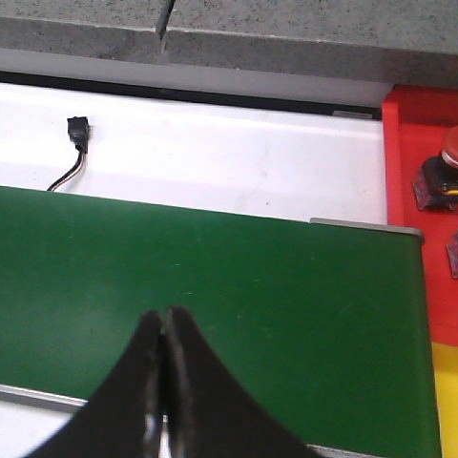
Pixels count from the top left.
**Question:** How far ahead of your fingertips is the red button at (457, 140), counting only the way the gripper faces? Use centimetres.
**Answer:** 26.2 cm in the pointing direction.

**Question:** Should the TCP slide left or right to align with the red tray at (417, 114)?
**Answer:** Right, judging by the image.

**Question:** Does the red button at (457, 140) sit on the left-hand side of the gripper in this picture?
**Answer:** no

**Question:** How far forward of the tool tip is the red tray at (417, 114), along the tool axis? Use centimetres.
**Answer:** 36.5 cm in the pointing direction.

**Question:** in gripper frame, up/down to the red tray at (417, 114)? Use centimetres.
**Answer:** 0.5 cm up in the tool frame.

